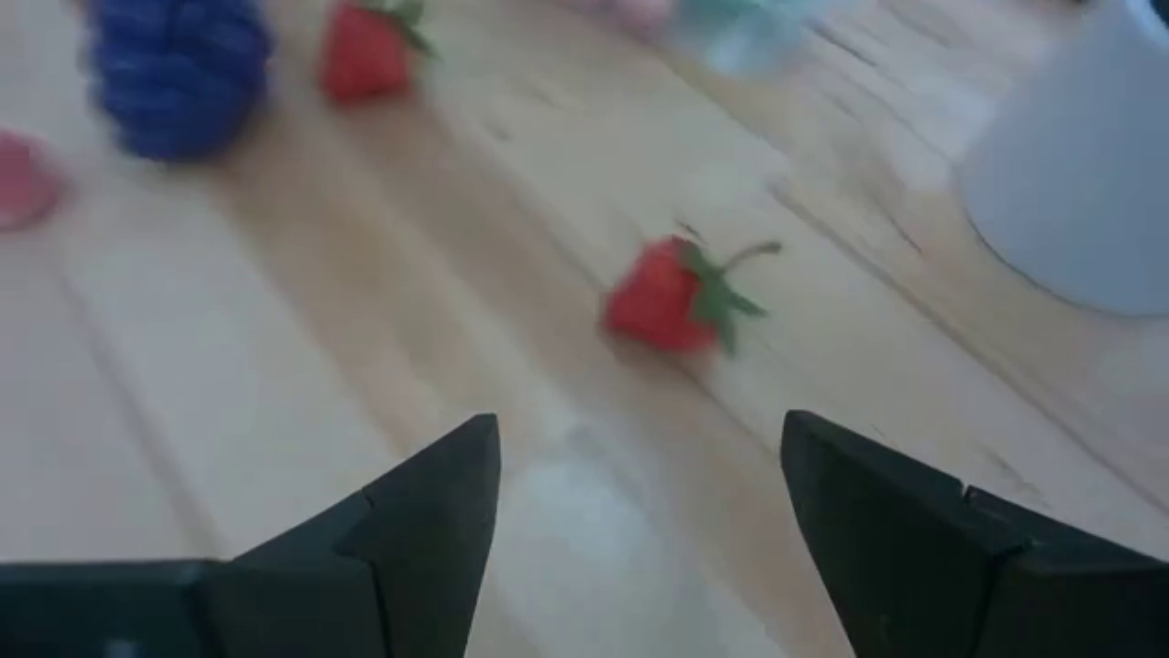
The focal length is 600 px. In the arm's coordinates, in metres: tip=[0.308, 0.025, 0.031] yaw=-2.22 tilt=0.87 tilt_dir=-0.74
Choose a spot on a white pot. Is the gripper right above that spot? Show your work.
White pot: pixel (1087, 148)
Spot straight below the gripper: (605, 500)
Offset right in the picture ~ 0.143 m
Offset up in the picture ~ 0.099 m
Picture right, in the arm's axes = (cos(yaw), sin(yaw)) = (cos(-2.22), sin(-2.22)) = (-0.605, -0.797)
Picture up, in the arm's axes = (-sin(yaw), cos(yaw)) = (0.797, -0.605)
Move = offset right * picture right + offset up * picture up = 0.143 * (-0.605, -0.797) + 0.099 * (0.797, -0.605) = (-0.008, -0.174) m
Goal = tip + move = (0.308, 0.025) + (-0.008, -0.174) = (0.300, -0.149) m
Distance to move = sqrt((-0.008)**2 + (-0.174)**2) = 0.174 m
Lined up (within 0.02 m)? 0.174 >= 0.02, so no
